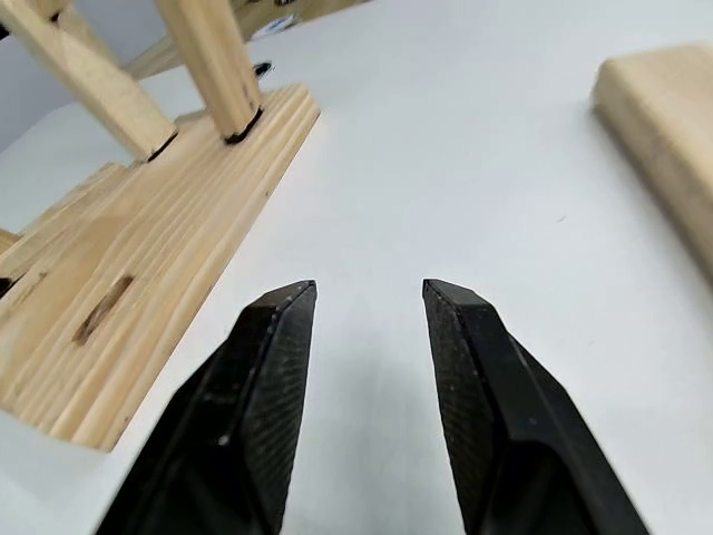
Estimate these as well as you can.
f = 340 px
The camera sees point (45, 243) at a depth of 25.6 centimeters.
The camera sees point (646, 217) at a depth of 12.2 centimeters.
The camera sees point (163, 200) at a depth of 22.5 centimeters.
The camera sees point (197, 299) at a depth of 17.7 centimeters.
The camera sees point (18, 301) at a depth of 21.1 centimeters.
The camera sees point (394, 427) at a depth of 10.6 centimeters.
